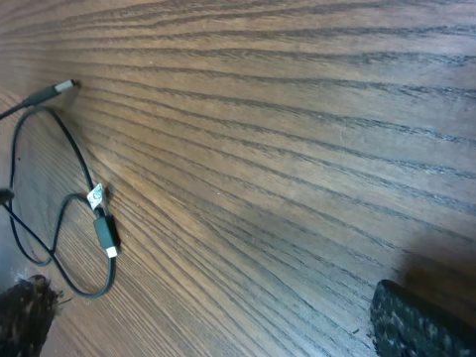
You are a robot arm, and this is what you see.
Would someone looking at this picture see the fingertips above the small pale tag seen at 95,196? no
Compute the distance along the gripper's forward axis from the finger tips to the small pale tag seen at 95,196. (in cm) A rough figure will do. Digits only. 12
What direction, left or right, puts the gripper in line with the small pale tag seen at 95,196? left
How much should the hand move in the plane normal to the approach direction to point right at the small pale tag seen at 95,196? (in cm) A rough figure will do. 8 left, then 3 down
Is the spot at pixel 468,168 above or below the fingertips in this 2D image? above
